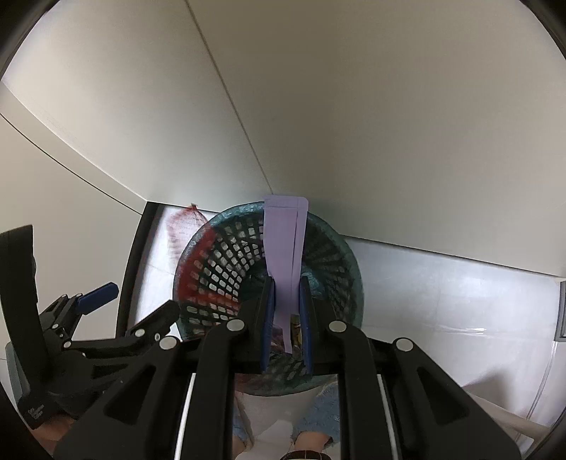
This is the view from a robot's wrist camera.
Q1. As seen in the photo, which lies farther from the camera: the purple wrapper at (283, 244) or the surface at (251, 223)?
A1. The surface at (251, 223) is deeper.

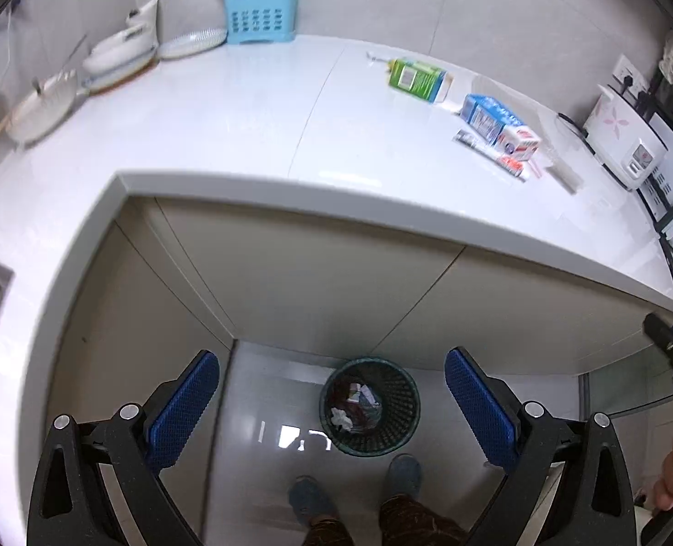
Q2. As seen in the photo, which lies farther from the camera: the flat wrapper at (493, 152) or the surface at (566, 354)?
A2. The surface at (566, 354) is deeper.

